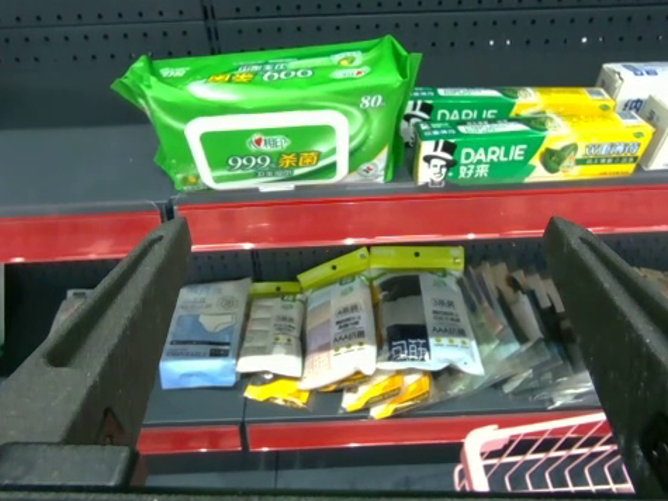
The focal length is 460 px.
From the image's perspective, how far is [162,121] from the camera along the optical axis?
1.053ft

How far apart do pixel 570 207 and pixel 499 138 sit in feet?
0.323

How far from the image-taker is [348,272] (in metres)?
0.809

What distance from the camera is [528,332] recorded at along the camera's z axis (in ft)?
2.713

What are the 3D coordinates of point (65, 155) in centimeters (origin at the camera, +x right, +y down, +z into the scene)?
(-26.4, -9.3, 44.6)

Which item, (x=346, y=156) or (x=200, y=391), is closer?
(x=346, y=156)

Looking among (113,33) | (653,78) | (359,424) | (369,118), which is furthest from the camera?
(359,424)

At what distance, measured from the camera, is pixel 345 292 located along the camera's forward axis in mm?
773

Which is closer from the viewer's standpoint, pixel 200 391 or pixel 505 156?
pixel 505 156

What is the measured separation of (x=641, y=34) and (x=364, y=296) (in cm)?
52.9

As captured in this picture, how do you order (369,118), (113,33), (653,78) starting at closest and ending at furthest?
(369,118) → (653,78) → (113,33)

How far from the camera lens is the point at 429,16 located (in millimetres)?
574

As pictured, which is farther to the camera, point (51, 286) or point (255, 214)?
point (51, 286)

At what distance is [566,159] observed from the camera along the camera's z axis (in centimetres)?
40.5

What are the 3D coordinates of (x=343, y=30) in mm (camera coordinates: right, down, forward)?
(12, -278, 577)

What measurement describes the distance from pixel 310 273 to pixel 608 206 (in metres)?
0.507

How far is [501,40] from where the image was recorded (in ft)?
1.962

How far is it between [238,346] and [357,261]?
252mm

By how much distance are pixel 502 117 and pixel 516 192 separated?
0.228 feet

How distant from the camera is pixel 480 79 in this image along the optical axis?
62.7cm

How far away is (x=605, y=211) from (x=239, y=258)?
23.20 inches

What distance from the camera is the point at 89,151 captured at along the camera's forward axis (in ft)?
1.486

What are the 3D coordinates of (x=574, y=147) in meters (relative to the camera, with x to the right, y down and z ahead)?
(0.207, -0.089, 0.397)
